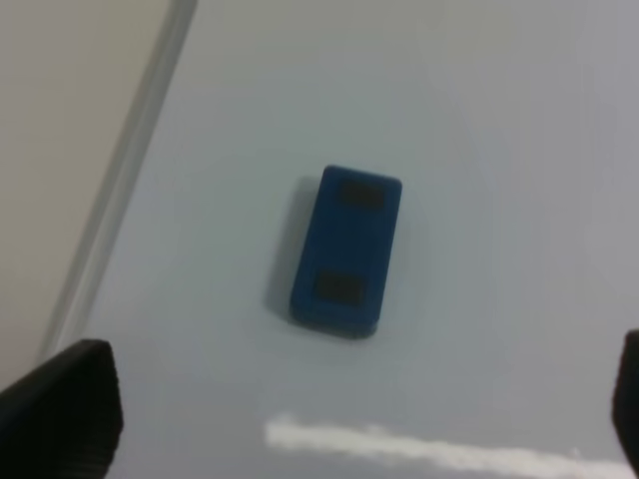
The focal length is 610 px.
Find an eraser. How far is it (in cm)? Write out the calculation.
Pixel: (346, 249)
Opposite edges: (329, 332), (363, 172)
Size in pixels = √((363 - 329)² + (332 - 172)²) = 164 px
Physical size ≈ 11.0 cm
Depth = focal length · physical size / size in pixels = 610 · 11.0 / 164 = 40.9 cm
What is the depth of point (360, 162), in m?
0.444
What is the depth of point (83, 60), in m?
0.476
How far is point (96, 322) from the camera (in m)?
0.383
